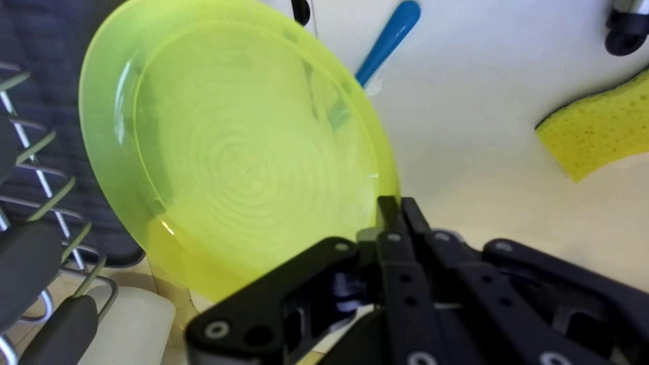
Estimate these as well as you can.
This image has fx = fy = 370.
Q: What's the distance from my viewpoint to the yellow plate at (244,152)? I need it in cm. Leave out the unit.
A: 18.6
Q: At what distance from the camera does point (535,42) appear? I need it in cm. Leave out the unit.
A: 33.1
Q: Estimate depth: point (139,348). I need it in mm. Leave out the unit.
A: 315
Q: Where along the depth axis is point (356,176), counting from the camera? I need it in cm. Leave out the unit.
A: 17.2
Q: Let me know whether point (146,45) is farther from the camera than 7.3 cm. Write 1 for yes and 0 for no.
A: 1
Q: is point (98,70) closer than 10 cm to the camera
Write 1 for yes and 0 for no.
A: 0
